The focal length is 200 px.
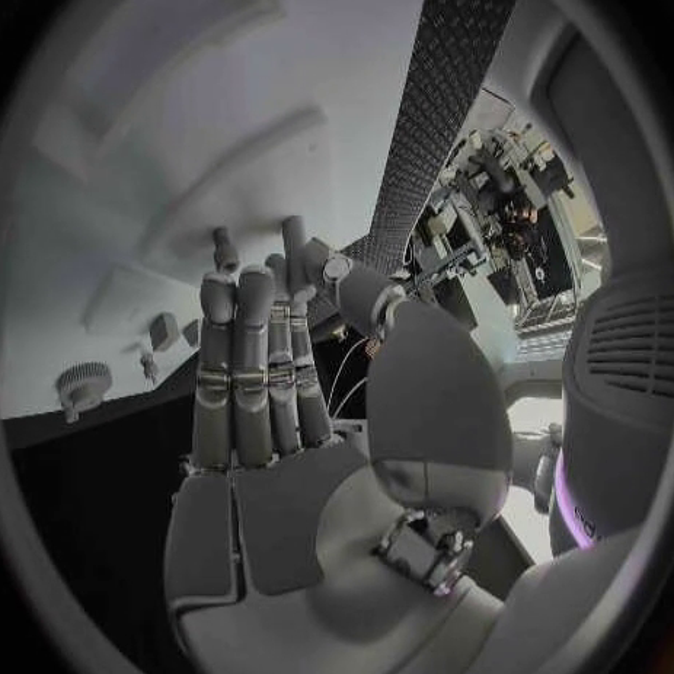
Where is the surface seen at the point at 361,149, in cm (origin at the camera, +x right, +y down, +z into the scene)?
(1.6, -9.5, 10.1)

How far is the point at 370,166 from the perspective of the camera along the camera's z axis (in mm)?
120

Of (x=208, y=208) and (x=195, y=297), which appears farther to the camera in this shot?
(x=195, y=297)

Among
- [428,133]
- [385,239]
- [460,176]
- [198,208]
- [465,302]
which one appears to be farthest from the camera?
[460,176]

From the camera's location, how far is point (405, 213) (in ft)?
0.77

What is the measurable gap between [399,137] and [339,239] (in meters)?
0.11

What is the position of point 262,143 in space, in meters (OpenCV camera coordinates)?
(-0.033, -0.068, 0.066)

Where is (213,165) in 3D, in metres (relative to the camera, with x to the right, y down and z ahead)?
(-0.053, -0.059, 0.061)

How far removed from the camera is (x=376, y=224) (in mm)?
226

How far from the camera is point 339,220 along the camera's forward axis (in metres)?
0.17

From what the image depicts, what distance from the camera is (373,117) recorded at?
8.1 centimetres

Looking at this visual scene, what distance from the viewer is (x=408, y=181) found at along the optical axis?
167 mm

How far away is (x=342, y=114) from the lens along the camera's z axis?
73 mm

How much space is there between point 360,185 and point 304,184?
2.10 inches

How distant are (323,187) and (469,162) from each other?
2625 millimetres

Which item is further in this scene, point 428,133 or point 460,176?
point 460,176

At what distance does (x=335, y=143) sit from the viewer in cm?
8.8

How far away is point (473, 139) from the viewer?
3.982 ft

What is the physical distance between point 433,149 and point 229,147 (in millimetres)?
169

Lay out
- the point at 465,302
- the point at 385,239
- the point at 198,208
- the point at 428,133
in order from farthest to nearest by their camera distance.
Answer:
the point at 465,302
the point at 385,239
the point at 428,133
the point at 198,208

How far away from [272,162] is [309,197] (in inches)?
1.64

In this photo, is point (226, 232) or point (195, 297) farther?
point (195, 297)
